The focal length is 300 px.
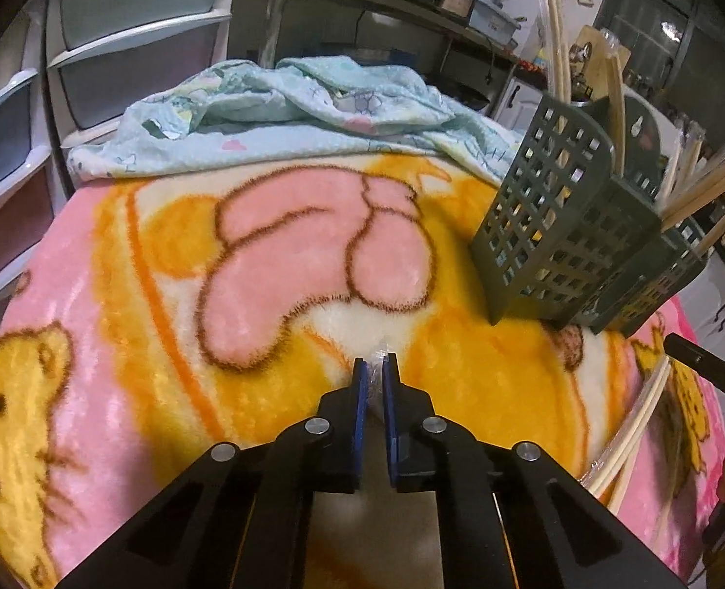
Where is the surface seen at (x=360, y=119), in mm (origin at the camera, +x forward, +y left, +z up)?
(251, 3, 166)

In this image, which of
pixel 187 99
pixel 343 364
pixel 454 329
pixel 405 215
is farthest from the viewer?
pixel 187 99

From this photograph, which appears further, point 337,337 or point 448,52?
point 448,52

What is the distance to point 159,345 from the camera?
11.1 cm

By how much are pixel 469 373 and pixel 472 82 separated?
154.1 cm

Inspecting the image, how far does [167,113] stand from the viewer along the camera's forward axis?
211 mm

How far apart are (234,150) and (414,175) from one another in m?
0.156

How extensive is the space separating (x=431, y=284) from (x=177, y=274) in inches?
5.53

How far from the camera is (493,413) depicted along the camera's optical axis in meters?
0.128

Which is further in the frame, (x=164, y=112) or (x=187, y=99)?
(x=187, y=99)

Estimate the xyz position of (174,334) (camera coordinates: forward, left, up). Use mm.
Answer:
(117, 85, -18)

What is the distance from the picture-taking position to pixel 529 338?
16.3 centimetres

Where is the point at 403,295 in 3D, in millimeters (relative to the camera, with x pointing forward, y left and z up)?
(160, -22, -1)

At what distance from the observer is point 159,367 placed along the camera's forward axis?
10.6cm

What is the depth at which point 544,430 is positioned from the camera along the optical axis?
0.414 ft

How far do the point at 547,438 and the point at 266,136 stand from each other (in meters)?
0.304

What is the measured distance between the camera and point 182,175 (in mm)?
185

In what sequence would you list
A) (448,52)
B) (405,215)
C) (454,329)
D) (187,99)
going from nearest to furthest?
(454,329) < (405,215) < (187,99) < (448,52)

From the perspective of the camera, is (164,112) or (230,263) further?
(164,112)

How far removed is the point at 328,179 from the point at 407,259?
0.298 feet

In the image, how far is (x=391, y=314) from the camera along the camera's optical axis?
0.151 m

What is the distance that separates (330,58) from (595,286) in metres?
0.416

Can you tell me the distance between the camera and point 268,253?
0.157m
